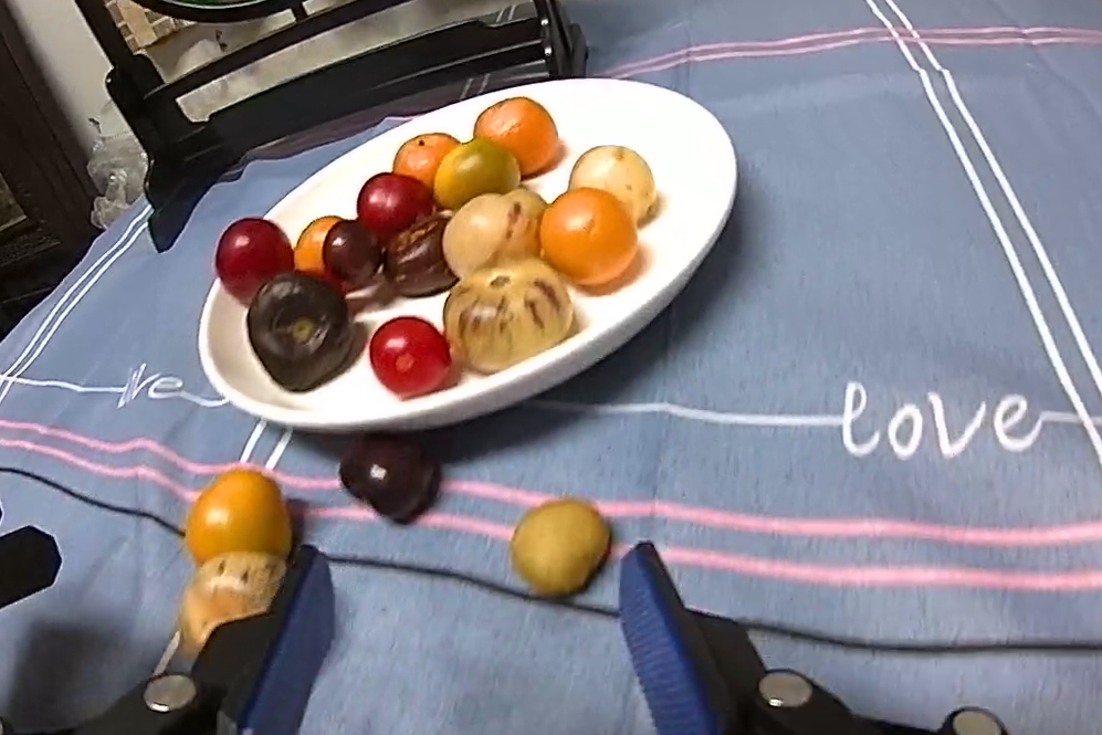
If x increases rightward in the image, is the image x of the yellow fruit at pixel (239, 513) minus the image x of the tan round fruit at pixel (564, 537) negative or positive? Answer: negative
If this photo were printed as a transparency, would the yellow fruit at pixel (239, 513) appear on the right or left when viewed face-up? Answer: left
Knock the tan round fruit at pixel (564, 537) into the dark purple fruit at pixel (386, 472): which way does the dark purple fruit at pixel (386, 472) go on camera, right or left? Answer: left
